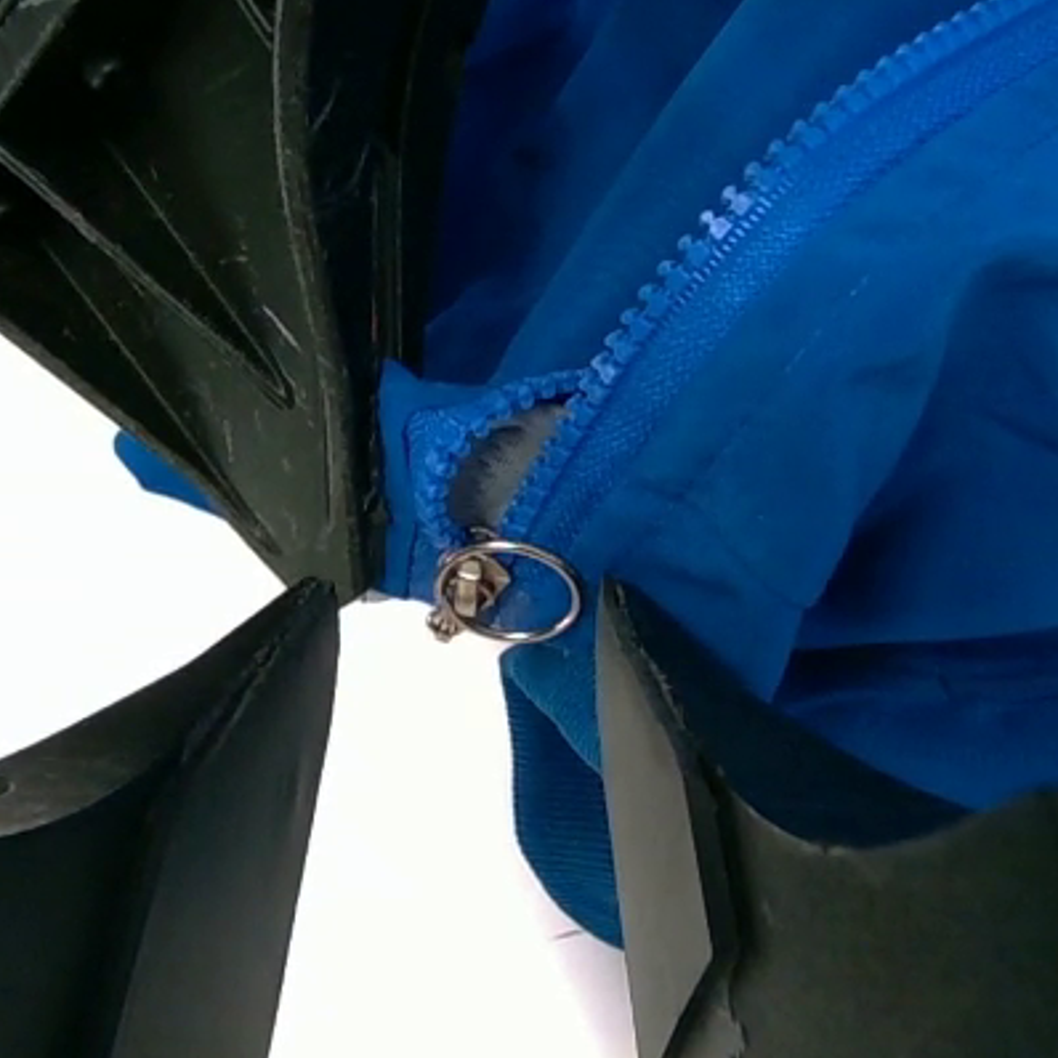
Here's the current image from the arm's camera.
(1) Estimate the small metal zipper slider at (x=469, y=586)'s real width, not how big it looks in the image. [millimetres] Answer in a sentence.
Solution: Edge to edge, the small metal zipper slider at (x=469, y=586) spans 20 millimeters.
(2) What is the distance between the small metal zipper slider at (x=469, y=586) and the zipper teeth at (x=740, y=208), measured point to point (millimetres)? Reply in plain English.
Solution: Straight-line distance, the small metal zipper slider at (x=469, y=586) to the zipper teeth at (x=740, y=208): 60 millimeters.
